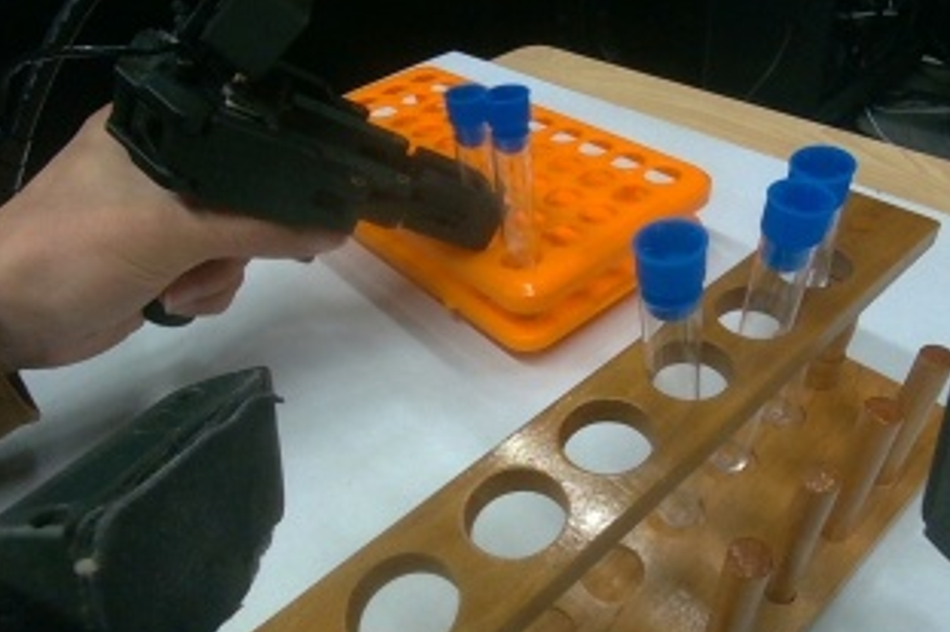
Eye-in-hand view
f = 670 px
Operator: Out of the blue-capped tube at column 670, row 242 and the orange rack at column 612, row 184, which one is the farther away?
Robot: the orange rack
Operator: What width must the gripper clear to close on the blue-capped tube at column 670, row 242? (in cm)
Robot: about 1.4 centimetres
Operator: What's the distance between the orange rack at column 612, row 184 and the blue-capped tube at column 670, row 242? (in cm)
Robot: about 17.5 centimetres
